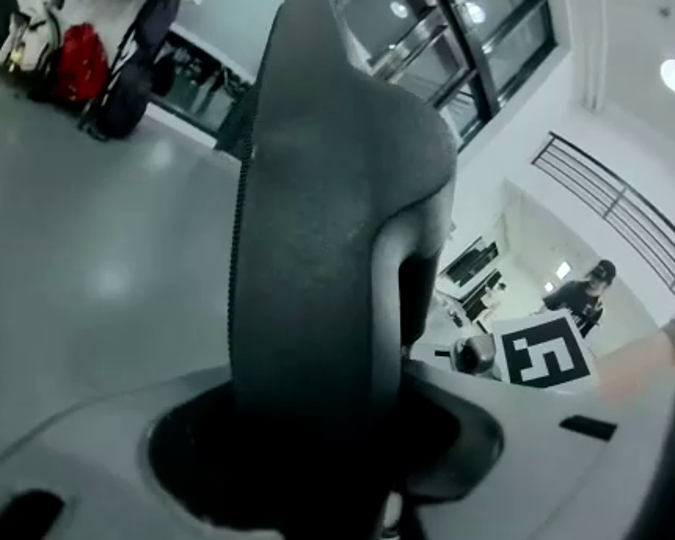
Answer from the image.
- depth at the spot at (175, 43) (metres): 1.04
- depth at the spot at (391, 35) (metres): 1.55
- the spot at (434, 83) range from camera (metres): 2.12
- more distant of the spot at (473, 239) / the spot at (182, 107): spot at (473, 239)
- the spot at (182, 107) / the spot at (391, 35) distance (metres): 2.00
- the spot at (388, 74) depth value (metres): 1.86
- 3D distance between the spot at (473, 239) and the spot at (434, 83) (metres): 3.57
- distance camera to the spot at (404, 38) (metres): 1.61
